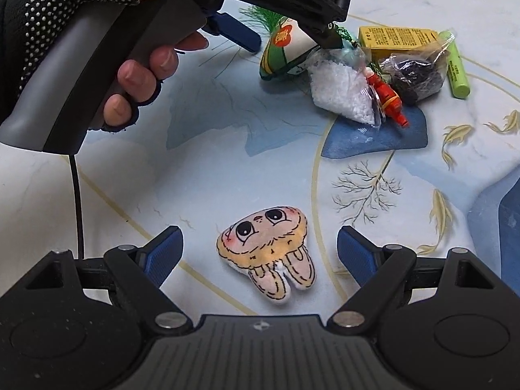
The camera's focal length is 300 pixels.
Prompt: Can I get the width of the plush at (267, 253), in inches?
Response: 1.6 inches

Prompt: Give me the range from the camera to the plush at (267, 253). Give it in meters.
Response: 0.152 meters

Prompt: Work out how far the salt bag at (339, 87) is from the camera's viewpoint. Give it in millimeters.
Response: 211 millimeters

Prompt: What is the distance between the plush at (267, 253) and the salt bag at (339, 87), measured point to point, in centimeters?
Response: 12.9 centimeters

